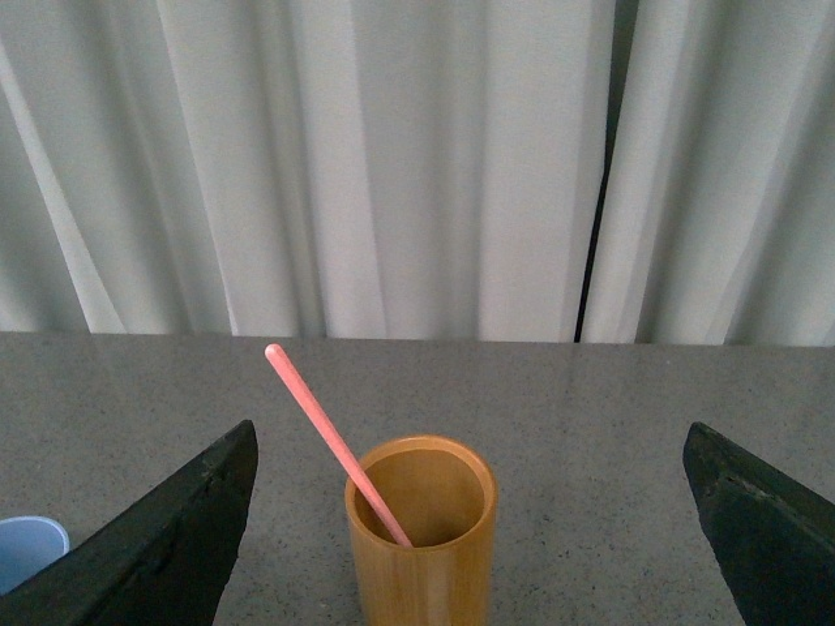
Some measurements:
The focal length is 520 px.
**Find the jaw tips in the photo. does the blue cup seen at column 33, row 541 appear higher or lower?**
Lower

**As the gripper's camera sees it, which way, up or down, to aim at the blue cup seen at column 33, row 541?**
Down

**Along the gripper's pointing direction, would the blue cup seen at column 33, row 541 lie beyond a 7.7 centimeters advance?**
Yes

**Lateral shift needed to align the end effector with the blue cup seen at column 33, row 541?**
Left 22.8 centimeters

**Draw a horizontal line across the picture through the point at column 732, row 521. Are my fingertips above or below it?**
Above

